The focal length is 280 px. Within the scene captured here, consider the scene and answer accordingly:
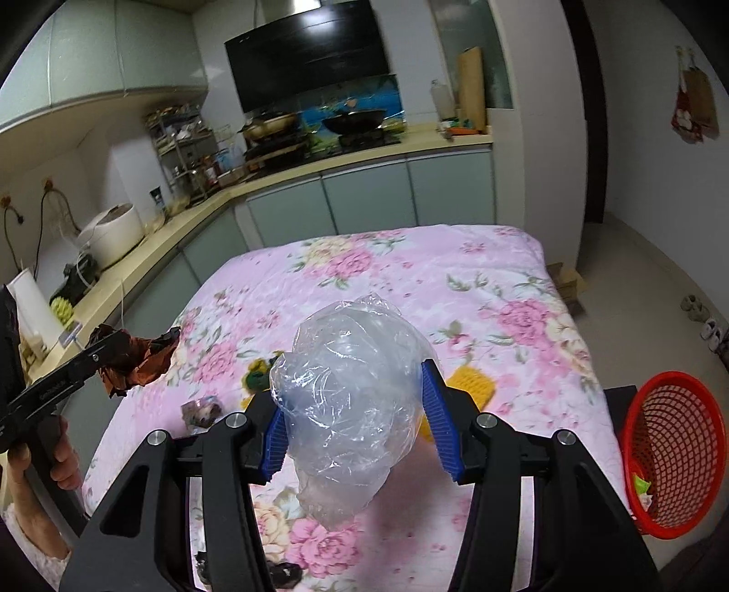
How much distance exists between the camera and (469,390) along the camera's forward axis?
0.757ft

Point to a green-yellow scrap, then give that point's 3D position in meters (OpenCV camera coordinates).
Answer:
(258, 374), at (-0.117, 0.085, 0.294)

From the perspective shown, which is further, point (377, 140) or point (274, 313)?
point (377, 140)

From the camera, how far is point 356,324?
122mm

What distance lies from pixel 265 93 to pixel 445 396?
1705mm

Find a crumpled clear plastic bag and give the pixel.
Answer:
[346, 392]

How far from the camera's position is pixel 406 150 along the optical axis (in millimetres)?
1024

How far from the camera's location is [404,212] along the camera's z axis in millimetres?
1185

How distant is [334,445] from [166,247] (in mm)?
886

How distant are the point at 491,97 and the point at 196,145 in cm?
154.2

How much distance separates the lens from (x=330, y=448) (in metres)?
0.094

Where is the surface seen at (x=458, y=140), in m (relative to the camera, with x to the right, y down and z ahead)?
(0.397, -0.654, 0.971)

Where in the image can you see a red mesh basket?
(675,451)

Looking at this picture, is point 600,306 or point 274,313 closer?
point 274,313

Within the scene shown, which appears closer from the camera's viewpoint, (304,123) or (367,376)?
(367,376)

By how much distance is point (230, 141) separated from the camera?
1405mm

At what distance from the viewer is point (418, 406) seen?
0.365ft

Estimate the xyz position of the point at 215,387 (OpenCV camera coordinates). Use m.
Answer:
(-0.192, 0.116, 0.320)

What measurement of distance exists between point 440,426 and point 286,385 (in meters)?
0.059

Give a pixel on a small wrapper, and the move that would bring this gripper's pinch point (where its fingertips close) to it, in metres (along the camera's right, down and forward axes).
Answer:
[203,410], offset (-0.178, 0.088, 0.129)

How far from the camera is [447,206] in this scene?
1.162 m
